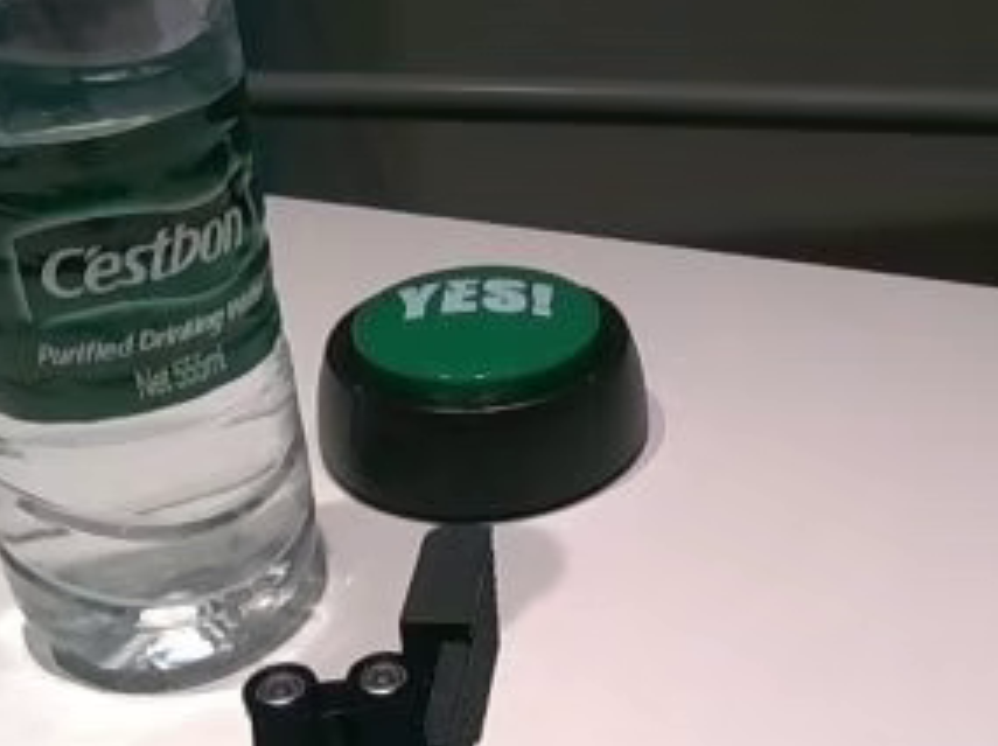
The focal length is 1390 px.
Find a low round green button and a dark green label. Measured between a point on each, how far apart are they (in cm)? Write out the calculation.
Low round green button: pixel (495, 330), depth ≈ 32.9 cm
Dark green label: pixel (92, 271), depth ≈ 22.7 cm
Difference in the image plane ≈ 5.2 cm
Depth difference = 32.9 - 22.7 = 10.2 cm
Total distance = sqrt(difference in the image plane^2 + depth difference^2) = sqrt(5.2^2 + 10.2^2) = 11.4 cm
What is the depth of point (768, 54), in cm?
86.9
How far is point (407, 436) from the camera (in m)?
0.32
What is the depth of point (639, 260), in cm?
44.3
